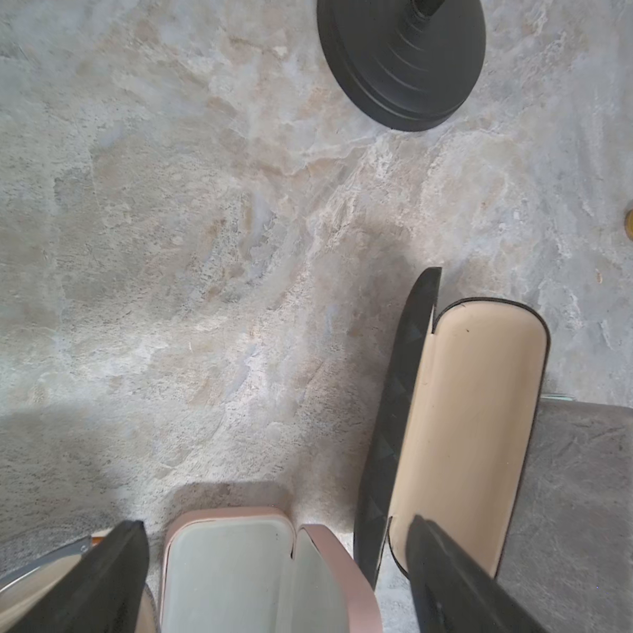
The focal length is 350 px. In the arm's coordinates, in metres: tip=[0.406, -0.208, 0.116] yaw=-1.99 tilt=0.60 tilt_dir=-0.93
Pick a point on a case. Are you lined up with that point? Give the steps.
Case: at (252, 574)
Where the gripper would land if lowered straight down: (219, 442)
Offset right in the image ~ 0.018 m
Offset up in the image ~ -0.068 m
Image right, in the arm's axes = (cos(yaw), sin(yaw)) = (cos(-1.99), sin(-1.99)) = (-0.407, -0.913)
Image up, in the arm's axes = (-sin(yaw), cos(yaw)) = (0.913, -0.407)
Move = offset right * image right + offset up * image up = 0.018 * (-0.407, -0.913) + (-0.068) * (0.913, -0.407) = (-0.069, 0.011) m
New position = tip + move = (0.406, -0.208) + (-0.069, 0.011) = (0.337, -0.197) m
Distance to move = sqrt((-0.069)**2 + 0.011**2) = 0.070 m
Lined up (within 0.02 m)? 0.070 >= 0.02, so no
